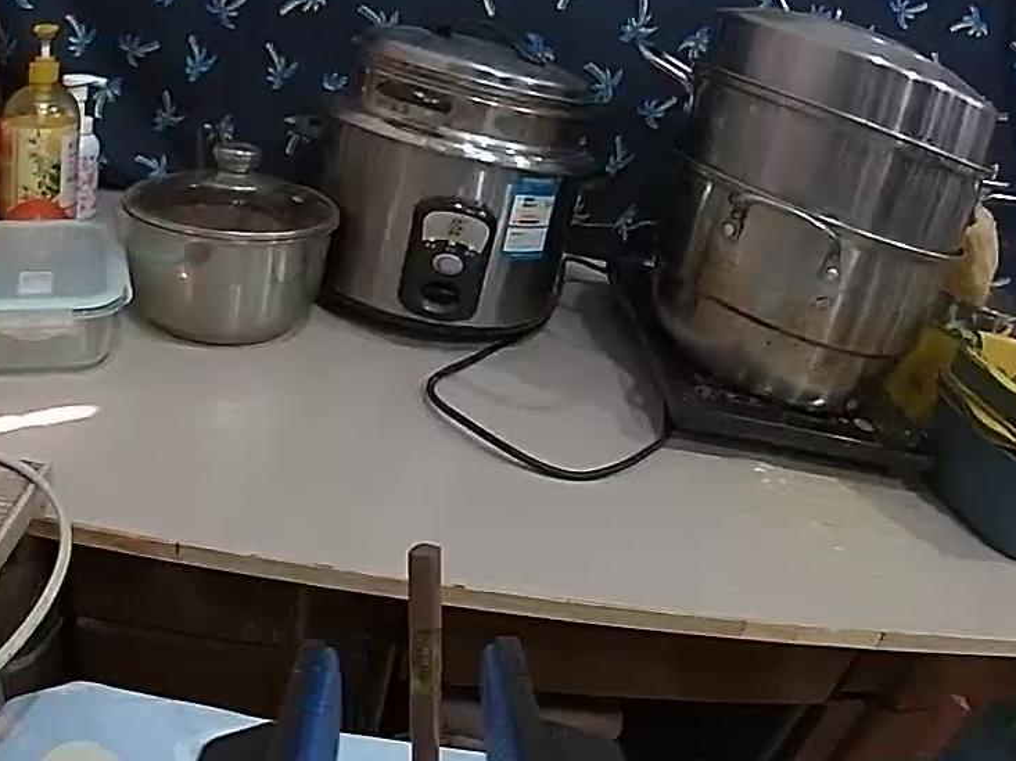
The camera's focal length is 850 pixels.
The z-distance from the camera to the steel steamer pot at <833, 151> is 575 mm.
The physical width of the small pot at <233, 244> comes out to 174 mm.
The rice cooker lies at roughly 673 mm from the camera.
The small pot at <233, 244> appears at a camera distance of 656 mm.
